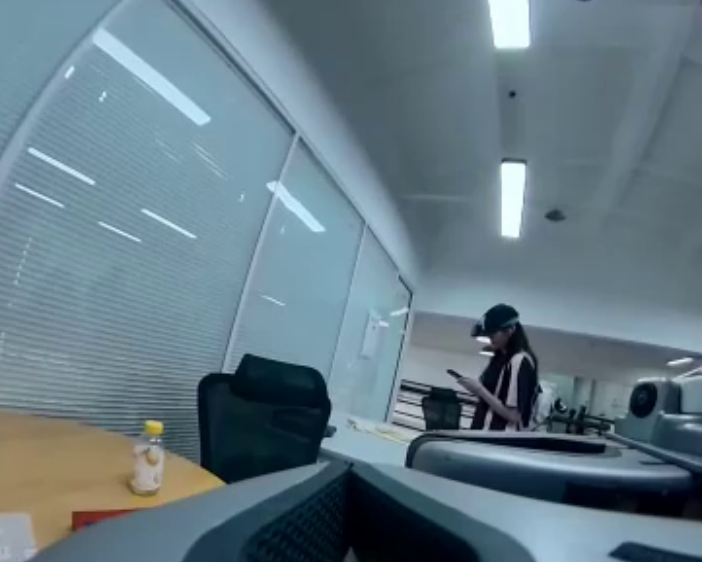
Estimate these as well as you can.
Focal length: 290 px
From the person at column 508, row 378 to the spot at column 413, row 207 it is 2.81 m.
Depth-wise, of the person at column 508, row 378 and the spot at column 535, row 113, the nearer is the person at column 508, row 378.
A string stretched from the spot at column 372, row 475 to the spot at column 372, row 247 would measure 2.75 m.
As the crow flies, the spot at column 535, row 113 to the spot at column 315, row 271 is 2.46 m.
